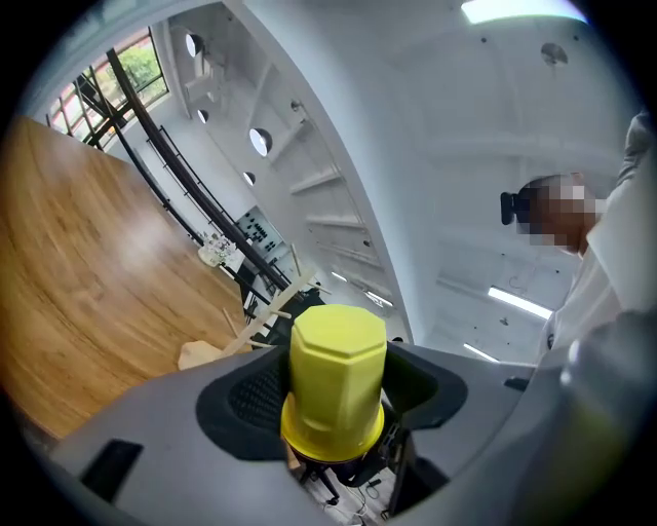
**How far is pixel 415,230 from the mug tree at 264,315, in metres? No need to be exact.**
2.53 m or so.

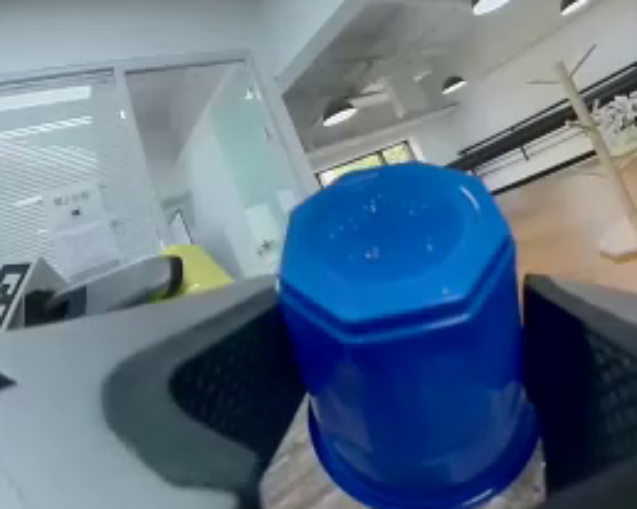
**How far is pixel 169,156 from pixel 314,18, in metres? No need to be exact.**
1.37 m or so.

